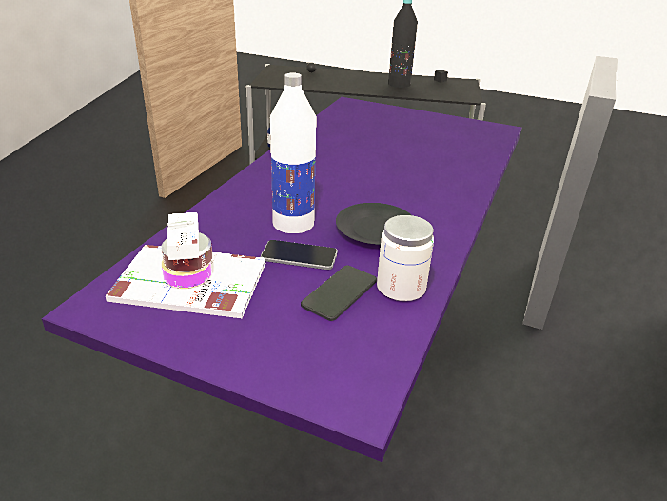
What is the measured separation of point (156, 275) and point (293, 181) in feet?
1.028

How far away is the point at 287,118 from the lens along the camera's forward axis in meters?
1.036

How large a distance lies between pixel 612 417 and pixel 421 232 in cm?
149.9

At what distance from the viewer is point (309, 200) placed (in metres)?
1.140

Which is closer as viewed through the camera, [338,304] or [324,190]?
[338,304]

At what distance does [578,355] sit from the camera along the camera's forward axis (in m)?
2.271

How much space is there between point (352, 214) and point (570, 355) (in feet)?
4.834

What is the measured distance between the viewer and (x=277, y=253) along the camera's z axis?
108.4 centimetres

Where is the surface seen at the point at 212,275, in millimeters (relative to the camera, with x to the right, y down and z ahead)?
(-217, 45, 1010)

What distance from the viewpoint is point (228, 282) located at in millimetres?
995

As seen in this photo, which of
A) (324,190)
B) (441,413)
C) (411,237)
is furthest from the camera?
(441,413)

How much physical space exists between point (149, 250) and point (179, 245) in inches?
7.37

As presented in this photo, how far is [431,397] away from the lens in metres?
2.056

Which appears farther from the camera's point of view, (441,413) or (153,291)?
(441,413)

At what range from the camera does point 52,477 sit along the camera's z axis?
1721mm

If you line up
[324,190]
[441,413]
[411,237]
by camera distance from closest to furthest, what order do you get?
[411,237]
[324,190]
[441,413]

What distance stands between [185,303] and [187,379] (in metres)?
0.153

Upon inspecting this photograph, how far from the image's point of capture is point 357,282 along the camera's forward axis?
1017 millimetres

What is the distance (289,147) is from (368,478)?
1165mm

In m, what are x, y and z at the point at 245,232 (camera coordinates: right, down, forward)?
(-0.183, -0.036, 1.159)

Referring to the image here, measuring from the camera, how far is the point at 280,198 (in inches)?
44.38

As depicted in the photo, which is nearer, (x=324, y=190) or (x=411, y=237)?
(x=411, y=237)

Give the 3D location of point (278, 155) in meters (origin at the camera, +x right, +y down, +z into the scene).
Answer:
(-0.106, -0.181, 1.079)
